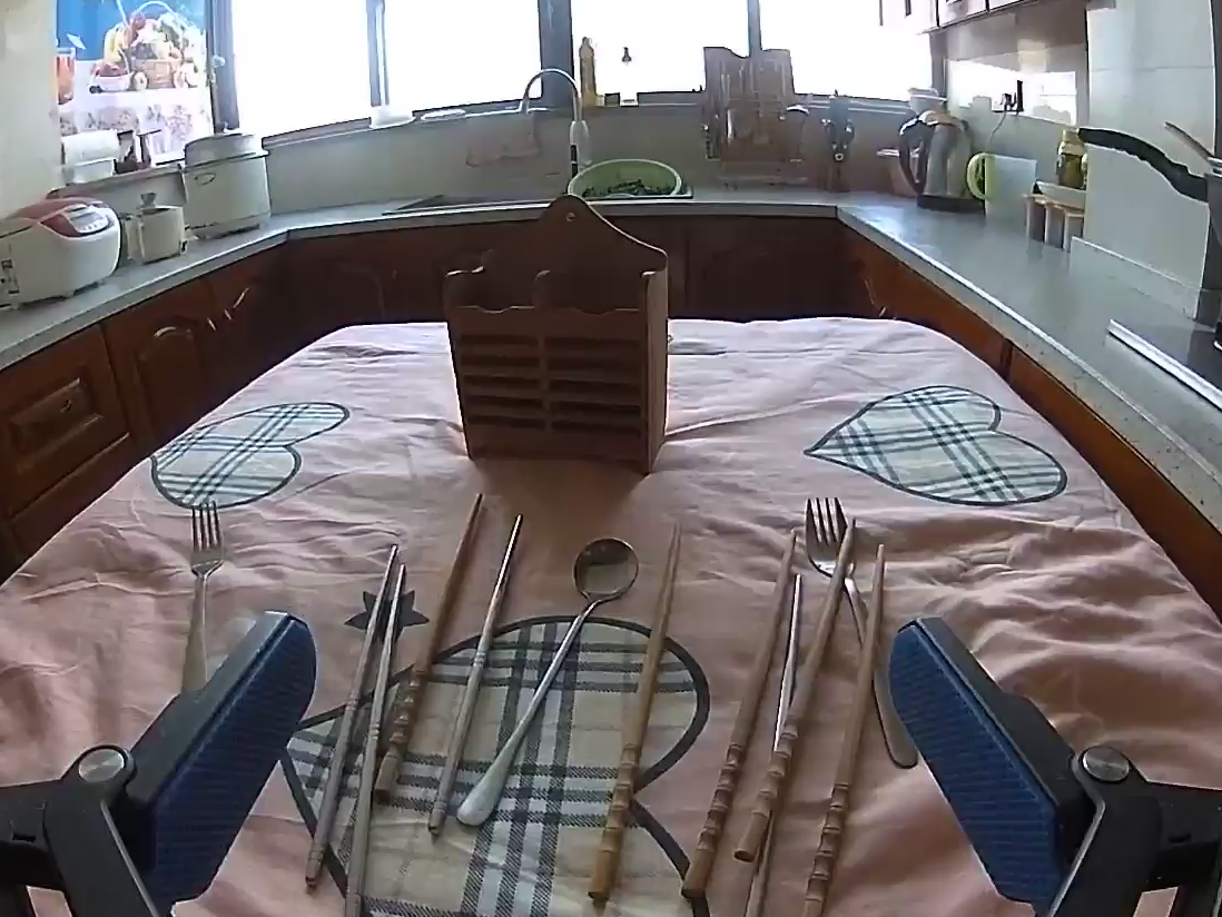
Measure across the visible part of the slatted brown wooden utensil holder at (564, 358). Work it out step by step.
Real span ≈ 19.3 cm
Opposite edges: (553, 460), (559, 197)
Apparent span = √((559 - 553)² + (460 - 197)²) = 263 px
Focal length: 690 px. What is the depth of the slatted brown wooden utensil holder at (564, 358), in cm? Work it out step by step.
Distance = focal length · real span / apparent span = 690 · 19.3 / 263 = 50.6 cm
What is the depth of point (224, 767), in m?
0.071
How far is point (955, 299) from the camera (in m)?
0.824
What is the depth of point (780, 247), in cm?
154.8
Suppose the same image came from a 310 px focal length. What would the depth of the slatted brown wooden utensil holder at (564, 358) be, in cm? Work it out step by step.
Distance = focal length · real span / apparent span = 310 · 19.3 / 263 = 22.7 cm
